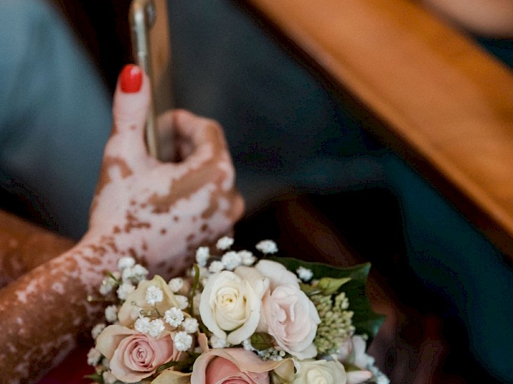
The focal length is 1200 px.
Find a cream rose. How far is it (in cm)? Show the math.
Pixel: (288, 311)
Endpoints: (268, 260), (305, 358)
Apparent size = sqrt((305 - 268)^2 + (358 - 260)^2) = 105 px
True size ≈ 6.0 cm
Distance = focal length * true size / apparent size = 1200 * 6.0 / 105 = 68.6 cm
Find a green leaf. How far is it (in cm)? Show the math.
Pixel: (348, 288)
Endpoints: (282, 258), (382, 321)
Apparent size = sqrt((382 - 282)^2 + (321 - 258)^2) = 118 px
True size ≈ 7.2 cm
Distance = focal length * true size / apparent size = 1200 * 7.2 / 118 = 73.2 cm
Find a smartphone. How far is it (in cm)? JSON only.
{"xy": [153, 52], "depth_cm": 80.3}
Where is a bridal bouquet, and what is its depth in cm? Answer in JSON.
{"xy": [240, 373], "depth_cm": 66.2}
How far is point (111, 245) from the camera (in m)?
0.801
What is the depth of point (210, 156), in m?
0.818
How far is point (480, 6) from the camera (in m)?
1.075
